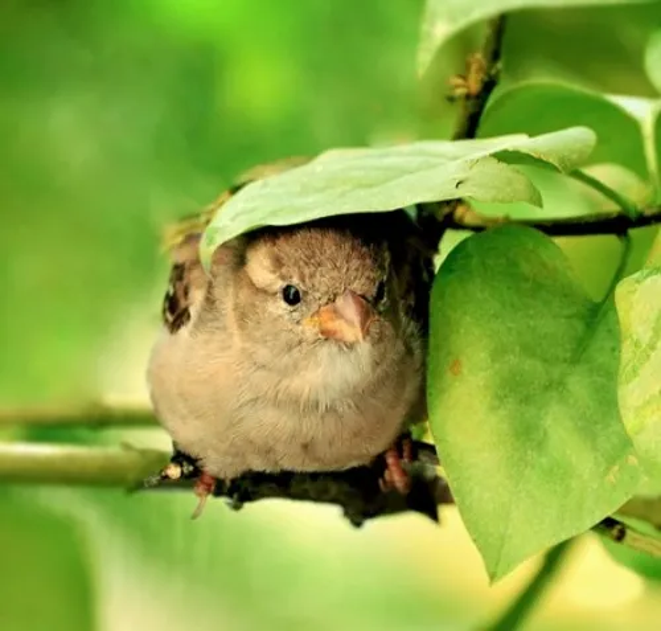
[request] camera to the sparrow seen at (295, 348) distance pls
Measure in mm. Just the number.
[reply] 456
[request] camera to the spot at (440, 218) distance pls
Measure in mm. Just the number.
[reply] 403
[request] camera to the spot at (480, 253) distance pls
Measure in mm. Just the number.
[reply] 357
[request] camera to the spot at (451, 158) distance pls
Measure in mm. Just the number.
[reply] 338
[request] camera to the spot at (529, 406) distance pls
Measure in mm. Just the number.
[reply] 350
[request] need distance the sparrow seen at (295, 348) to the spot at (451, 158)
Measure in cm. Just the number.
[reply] 12.7
